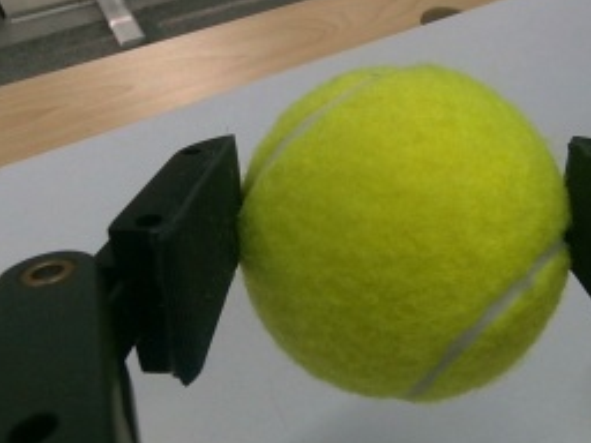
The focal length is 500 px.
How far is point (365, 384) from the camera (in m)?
0.098
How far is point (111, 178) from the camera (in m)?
0.276
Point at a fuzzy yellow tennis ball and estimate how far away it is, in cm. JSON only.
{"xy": [405, 215], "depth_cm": 8.7}
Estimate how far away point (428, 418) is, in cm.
20.9
